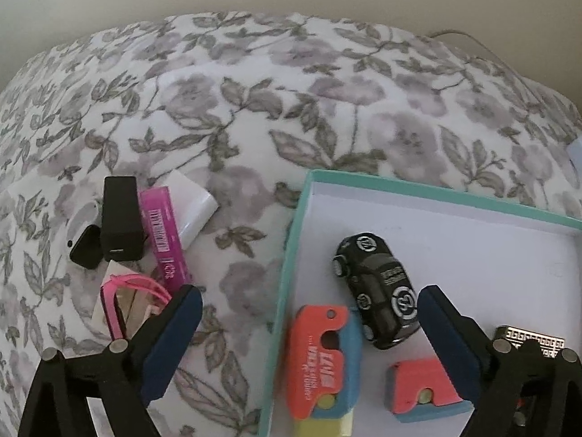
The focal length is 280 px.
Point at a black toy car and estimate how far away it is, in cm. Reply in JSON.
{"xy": [377, 292], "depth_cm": 14.7}
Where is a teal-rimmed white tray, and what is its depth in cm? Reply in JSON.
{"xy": [444, 194], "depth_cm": 17.9}
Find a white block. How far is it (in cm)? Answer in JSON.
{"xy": [192, 204], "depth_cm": 17.6}
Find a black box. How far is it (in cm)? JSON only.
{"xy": [120, 217], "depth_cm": 15.6}
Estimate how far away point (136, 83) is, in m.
0.26
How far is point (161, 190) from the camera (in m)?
0.15
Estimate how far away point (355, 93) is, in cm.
24.8
